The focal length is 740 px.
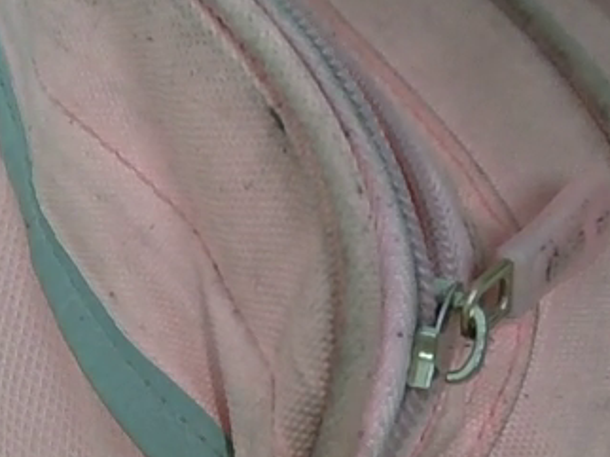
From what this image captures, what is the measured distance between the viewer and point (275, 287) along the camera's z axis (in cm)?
9.3

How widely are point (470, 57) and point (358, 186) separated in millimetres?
61

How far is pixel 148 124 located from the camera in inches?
4.33

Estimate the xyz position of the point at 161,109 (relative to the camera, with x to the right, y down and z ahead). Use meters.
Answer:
(-0.021, -0.017, 0.108)

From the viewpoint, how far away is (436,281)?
9.3 centimetres

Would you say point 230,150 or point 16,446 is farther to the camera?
point 16,446

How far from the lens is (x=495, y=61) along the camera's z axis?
5.36 inches

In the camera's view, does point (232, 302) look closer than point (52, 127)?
Yes

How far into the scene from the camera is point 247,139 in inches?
3.80

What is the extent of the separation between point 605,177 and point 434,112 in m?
0.03

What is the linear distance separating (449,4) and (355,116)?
6.4cm

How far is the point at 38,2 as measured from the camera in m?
0.12

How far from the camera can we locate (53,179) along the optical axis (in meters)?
0.12

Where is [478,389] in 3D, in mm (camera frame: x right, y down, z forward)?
(25, 24, 107)

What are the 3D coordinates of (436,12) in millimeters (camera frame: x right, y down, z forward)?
(25, -40, 144)

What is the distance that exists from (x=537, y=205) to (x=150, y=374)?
2.59 inches

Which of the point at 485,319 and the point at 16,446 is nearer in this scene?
the point at 485,319

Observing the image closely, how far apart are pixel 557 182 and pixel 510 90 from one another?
0.02 meters

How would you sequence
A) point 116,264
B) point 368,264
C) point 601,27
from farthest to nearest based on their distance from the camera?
point 601,27 > point 116,264 > point 368,264

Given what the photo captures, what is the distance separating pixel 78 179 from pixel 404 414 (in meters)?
0.06

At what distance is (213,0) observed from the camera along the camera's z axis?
0.322 ft

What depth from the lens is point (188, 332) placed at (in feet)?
0.34

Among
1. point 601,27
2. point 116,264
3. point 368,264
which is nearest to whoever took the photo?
point 368,264
